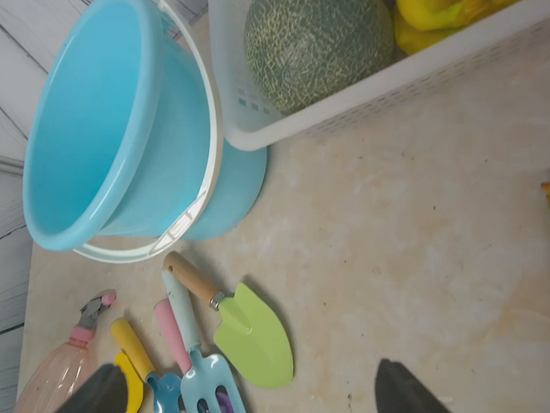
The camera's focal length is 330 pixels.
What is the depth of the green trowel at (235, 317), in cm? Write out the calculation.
Actual span: about 15.5 cm
Opposite edges: (189, 263), (289, 381)
Span in the image = sqrt((289 - 189)^2 + (381 - 263)^2) = 155 px
Depth = focal length * actual span / span in the image = 330 * 15.5 / 155 = 33.0 cm
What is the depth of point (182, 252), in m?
0.434
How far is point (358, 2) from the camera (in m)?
0.221
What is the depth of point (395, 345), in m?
0.254
